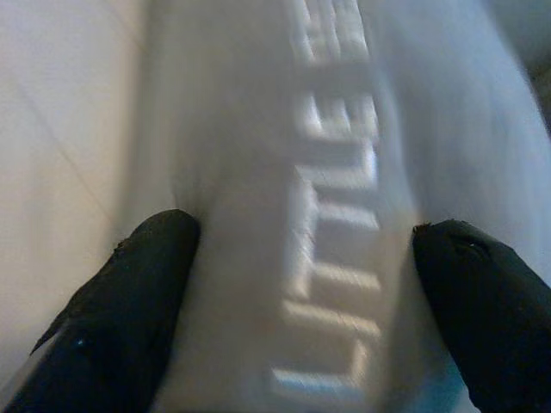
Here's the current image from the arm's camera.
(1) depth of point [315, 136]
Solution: 4 inches
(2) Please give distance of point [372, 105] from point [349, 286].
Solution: 2 inches
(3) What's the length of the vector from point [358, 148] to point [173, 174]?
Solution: 3 inches
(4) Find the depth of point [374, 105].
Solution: 4 inches
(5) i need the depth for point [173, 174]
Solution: 6 inches
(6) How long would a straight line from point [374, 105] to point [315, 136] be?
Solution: 1 inch
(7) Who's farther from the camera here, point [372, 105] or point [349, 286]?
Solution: Point [372, 105]
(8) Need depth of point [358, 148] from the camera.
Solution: 4 inches
